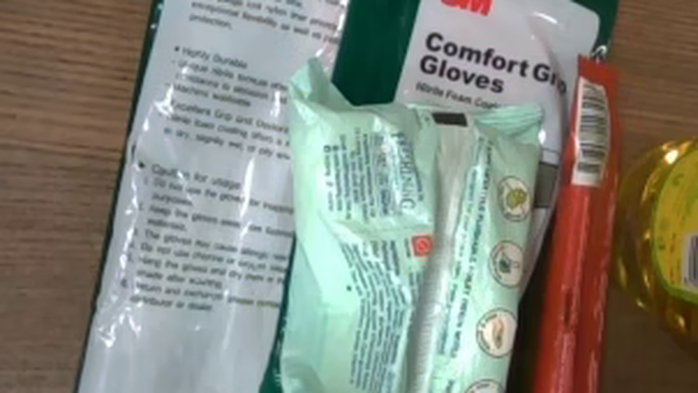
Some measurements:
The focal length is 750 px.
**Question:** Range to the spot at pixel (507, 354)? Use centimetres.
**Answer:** Around 19.9 centimetres.

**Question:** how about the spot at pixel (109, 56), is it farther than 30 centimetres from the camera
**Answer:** no

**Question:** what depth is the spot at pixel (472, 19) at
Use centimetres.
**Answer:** The spot at pixel (472, 19) sits about 22.1 centimetres away.

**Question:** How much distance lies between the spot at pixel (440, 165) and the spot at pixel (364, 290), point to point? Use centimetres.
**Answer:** Best guess: 3.9 centimetres.

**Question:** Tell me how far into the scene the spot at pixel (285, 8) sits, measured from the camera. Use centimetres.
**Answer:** Roughly 21.5 centimetres from the viewpoint.

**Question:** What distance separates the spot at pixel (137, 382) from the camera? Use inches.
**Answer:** That's 8.3 inches.

